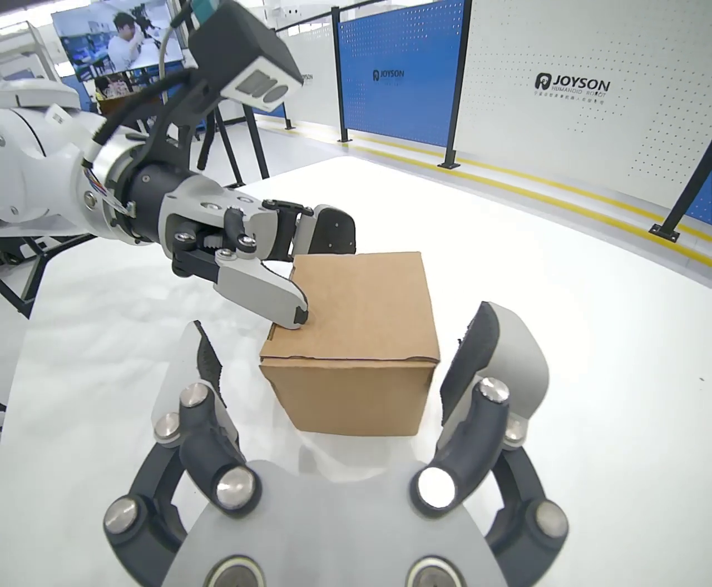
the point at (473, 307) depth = 0.25 m
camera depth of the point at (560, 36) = 1.22 m
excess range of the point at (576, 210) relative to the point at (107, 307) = 1.18 m
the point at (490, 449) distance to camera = 0.07 m
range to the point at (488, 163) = 1.89 m
